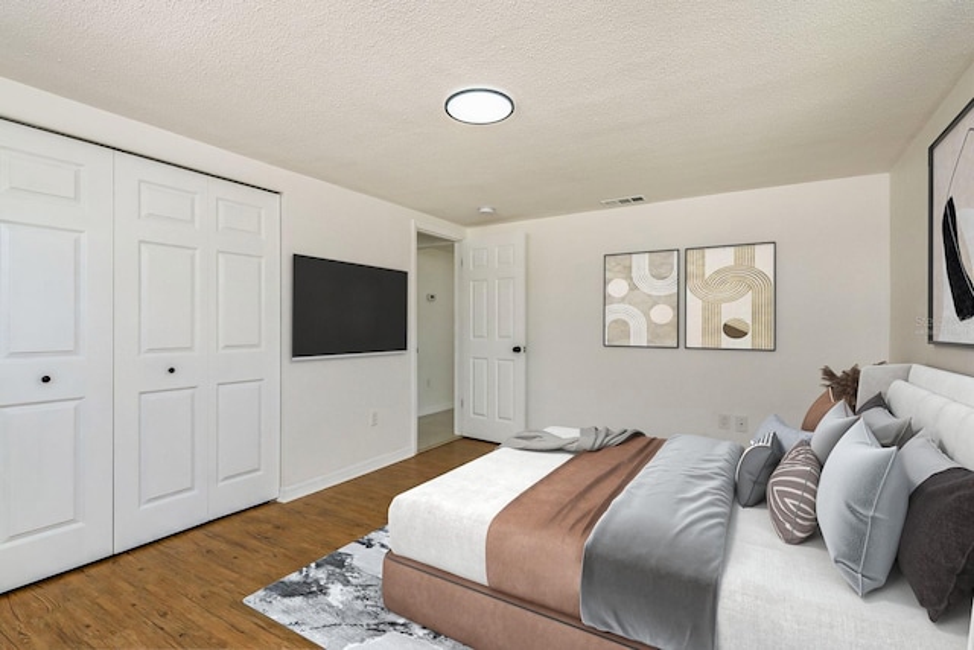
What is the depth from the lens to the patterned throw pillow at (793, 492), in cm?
153.4
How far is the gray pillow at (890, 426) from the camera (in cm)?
168.0
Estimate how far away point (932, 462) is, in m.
1.352
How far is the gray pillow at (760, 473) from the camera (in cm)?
181.3
